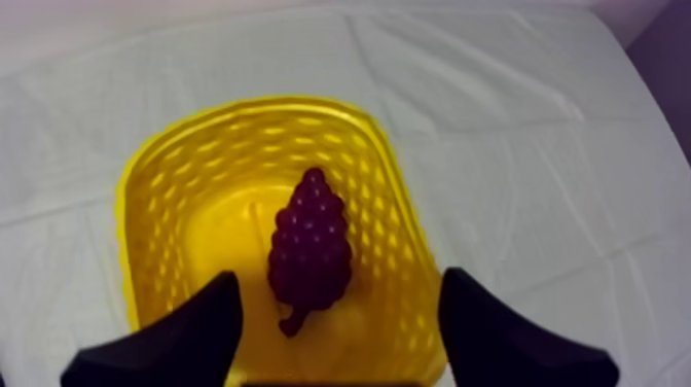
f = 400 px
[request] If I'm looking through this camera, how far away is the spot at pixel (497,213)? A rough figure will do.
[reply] approx. 37 centimeters
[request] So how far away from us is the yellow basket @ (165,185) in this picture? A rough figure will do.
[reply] approx. 26 centimeters
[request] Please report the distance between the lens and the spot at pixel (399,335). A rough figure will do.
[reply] approx. 27 centimeters
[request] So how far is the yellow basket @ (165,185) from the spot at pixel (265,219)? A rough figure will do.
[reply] approx. 9 centimeters
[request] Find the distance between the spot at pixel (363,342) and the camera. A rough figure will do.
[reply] approx. 30 centimeters
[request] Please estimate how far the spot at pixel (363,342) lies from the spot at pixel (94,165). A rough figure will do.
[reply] approx. 30 centimeters
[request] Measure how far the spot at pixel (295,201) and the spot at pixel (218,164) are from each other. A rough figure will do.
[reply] approx. 7 centimeters
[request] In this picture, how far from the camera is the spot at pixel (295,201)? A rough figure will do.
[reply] approx. 30 centimeters
